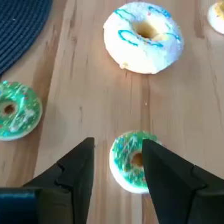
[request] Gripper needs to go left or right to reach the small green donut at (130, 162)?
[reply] Right.
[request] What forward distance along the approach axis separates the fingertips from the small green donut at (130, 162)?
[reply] 3.8 cm.
